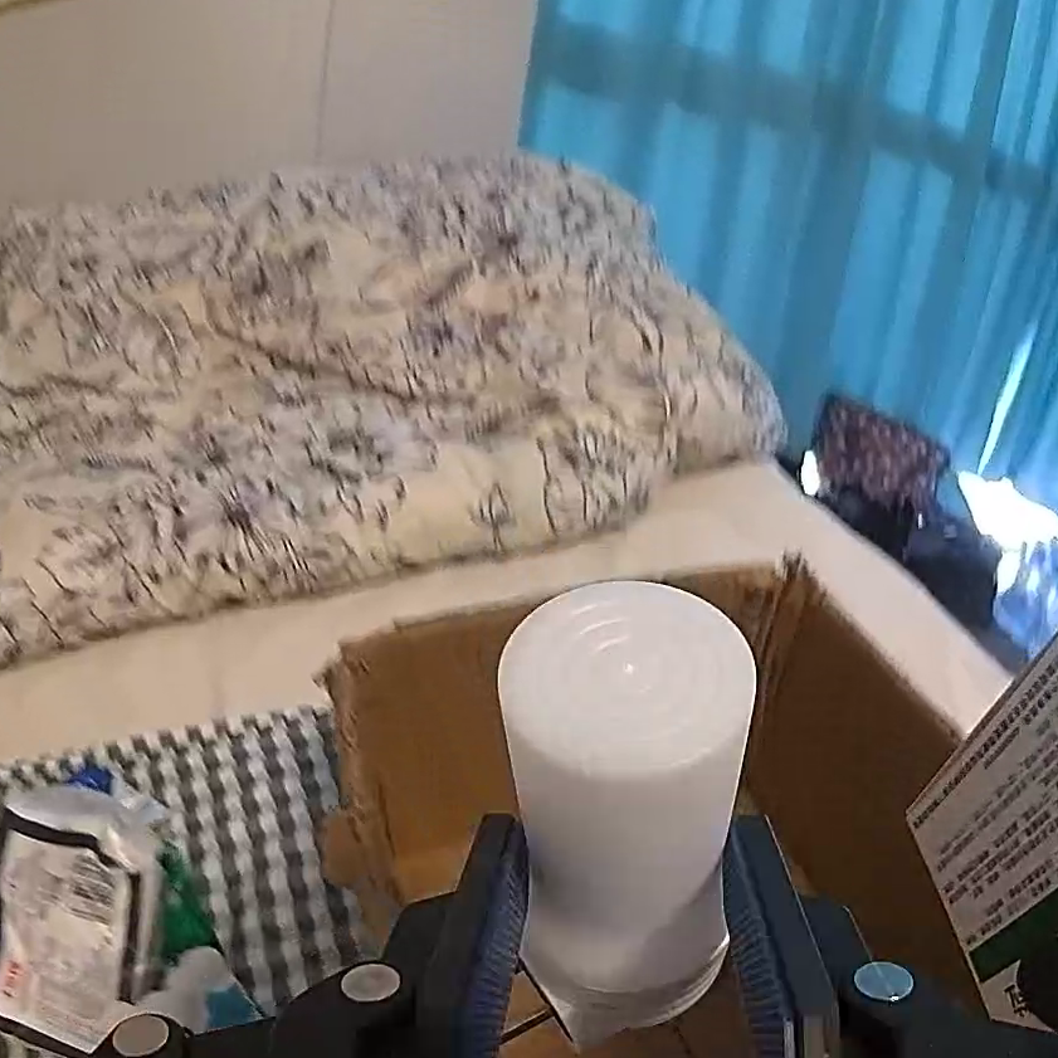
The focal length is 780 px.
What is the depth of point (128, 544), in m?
0.465
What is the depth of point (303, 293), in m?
0.644
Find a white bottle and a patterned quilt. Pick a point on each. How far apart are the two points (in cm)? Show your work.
White bottle: at (627, 786), depth ≈ 8.6 cm
Patterned quilt: at (149, 409), depth ≈ 59.6 cm
Gap across the image ≈ 49.1 cm
Depth gap = 59.6 - 8.6 = 51.0 cm
Total distance = sqrt(gap across the image^2 + depth gap^2) = sqrt(49.1^2 + 51.0^2) = 70.8 cm
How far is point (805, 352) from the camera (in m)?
1.789
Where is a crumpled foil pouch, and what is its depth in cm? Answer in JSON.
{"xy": [67, 906], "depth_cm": 27.2}
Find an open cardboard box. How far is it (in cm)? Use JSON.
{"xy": [853, 711], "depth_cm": 34.7}
